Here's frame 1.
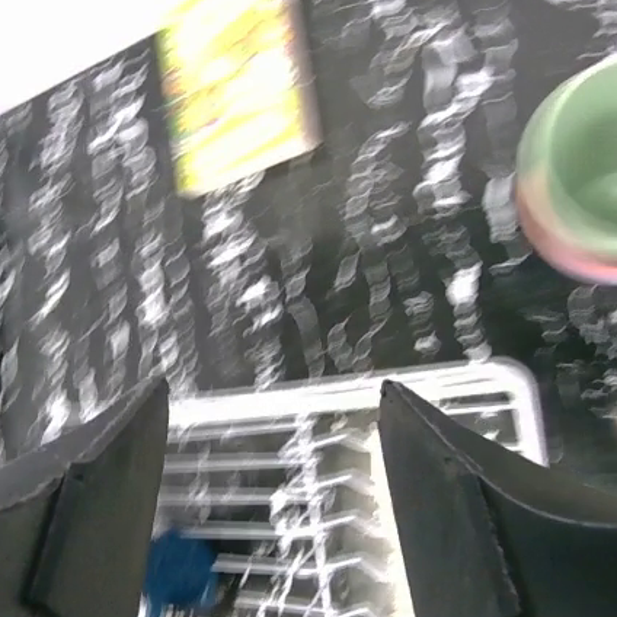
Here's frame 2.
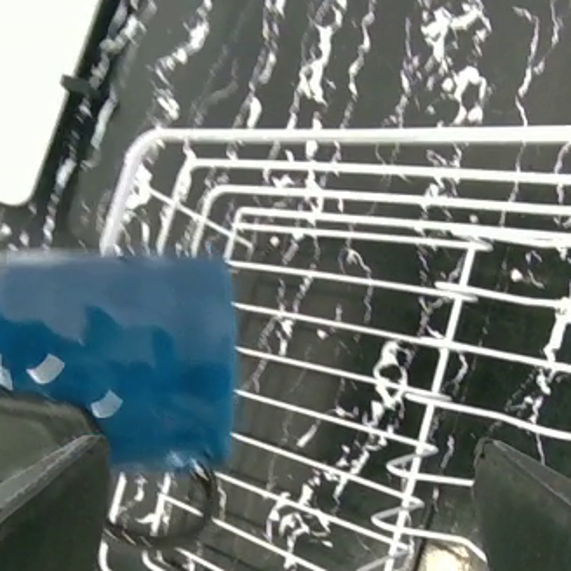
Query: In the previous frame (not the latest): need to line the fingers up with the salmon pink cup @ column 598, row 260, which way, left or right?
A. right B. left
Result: A
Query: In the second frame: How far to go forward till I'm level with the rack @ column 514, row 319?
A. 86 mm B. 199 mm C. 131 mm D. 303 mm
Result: B
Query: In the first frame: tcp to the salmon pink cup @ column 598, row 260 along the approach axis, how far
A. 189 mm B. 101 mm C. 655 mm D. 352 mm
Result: B
